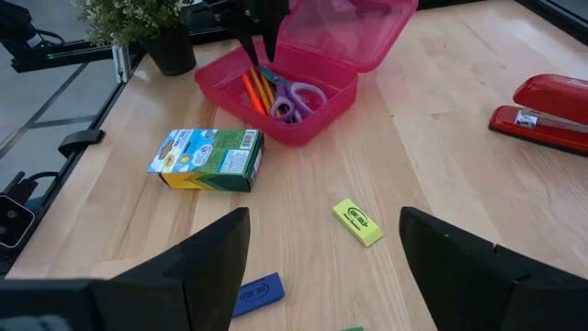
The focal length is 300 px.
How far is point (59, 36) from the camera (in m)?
0.617
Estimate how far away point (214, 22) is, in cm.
35.9
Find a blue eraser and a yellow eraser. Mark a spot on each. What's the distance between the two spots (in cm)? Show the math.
Blue eraser: at (260, 292), depth ≈ 24.1 cm
Yellow eraser: at (360, 224), depth ≈ 27.0 cm
Gap across the image ≈ 10.1 cm
Depth gap = 27.0 − 24.1 = 2.9 cm
Straight-line distance = √(gap across the image² + depth gap²) = √(10.1² + 2.9²) = 10.5 cm
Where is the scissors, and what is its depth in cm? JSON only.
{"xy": [288, 88], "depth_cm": 40.5}
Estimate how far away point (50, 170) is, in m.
0.393
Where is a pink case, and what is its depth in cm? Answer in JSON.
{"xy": [340, 33], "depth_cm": 43.8}
